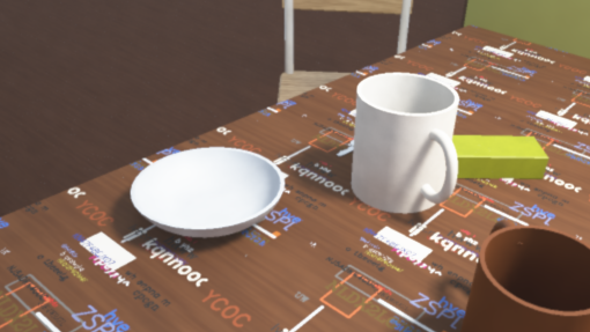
1. How far from the camera would you say the block seen at (499, 157) is?
around 542 mm
2. Give me the depth of the bowl seen at (207, 191).
around 531 mm
3. Find the depth of point (400, 144).
around 470 mm
4. What distance separates point (408, 167) from the camera?
around 481 mm
5. What is the true 3D distance from point (400, 144) to the block seen at (499, 157)?
around 136 mm
6. What is the distance between point (408, 167) and the bowl seen at (207, 191), measured point to point?
around 187 mm
